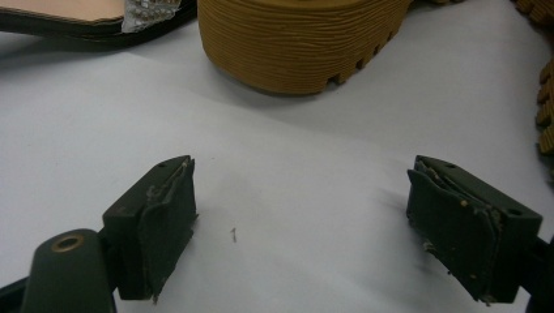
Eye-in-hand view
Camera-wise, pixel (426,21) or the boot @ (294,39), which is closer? the boot @ (294,39)
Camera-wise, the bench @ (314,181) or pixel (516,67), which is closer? the bench @ (314,181)
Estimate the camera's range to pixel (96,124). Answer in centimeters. approx. 13.0 cm
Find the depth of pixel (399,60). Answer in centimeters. approx. 15.7 cm
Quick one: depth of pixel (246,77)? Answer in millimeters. approx. 131 mm
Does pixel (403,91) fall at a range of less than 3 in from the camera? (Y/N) N
